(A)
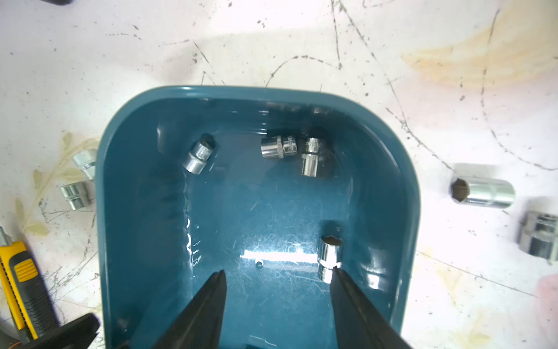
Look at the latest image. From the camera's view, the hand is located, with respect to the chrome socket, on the right.
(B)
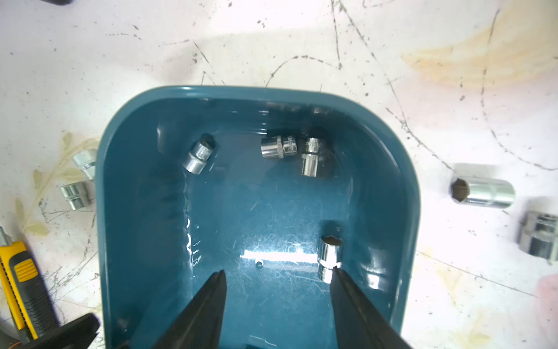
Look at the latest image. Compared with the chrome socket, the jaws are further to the right in the image.
